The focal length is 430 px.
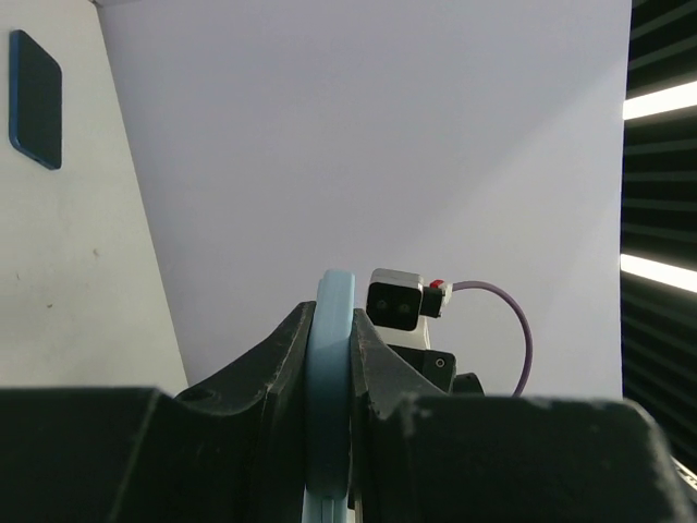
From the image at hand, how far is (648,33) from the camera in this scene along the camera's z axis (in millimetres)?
2119

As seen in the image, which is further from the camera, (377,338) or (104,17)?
(104,17)

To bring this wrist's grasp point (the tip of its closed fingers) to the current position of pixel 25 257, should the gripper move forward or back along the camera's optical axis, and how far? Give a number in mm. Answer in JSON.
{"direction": "forward", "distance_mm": 287}

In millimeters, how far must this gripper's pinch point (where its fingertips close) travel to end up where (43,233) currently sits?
462

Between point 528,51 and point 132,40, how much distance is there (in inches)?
27.84

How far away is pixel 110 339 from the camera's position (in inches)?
22.26

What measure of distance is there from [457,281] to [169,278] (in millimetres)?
560

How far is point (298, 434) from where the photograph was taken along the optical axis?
0.10 metres

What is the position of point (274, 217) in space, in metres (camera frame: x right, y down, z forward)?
(-0.133, -0.091, 0.801)

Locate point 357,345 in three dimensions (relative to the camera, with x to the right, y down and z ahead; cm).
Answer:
(0.3, 1.9, 10.4)

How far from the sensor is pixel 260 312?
832 mm

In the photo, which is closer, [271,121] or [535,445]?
[535,445]

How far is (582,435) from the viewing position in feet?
0.10

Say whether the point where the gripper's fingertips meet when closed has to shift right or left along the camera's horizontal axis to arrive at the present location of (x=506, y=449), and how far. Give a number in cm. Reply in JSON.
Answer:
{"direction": "right", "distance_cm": 1.7}

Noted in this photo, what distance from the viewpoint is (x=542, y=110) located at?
80.7 cm

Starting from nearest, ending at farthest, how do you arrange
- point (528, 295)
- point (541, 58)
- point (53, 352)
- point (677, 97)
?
point (53, 352) → point (541, 58) → point (528, 295) → point (677, 97)

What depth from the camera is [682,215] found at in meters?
2.21

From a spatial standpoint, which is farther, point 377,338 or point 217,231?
point 217,231

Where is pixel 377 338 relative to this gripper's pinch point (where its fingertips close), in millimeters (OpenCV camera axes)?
(13, 1, -38)

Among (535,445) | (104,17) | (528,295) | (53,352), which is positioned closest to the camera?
(535,445)

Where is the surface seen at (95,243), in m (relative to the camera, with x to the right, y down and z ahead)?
(-0.336, -0.031, 0.568)

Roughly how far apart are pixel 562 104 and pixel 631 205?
2.13 m

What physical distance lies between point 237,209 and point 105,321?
31.6cm

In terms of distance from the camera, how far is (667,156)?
2.21 meters

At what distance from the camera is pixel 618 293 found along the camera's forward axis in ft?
2.94

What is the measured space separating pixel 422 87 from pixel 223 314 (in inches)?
22.22

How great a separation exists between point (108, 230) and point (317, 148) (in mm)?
376
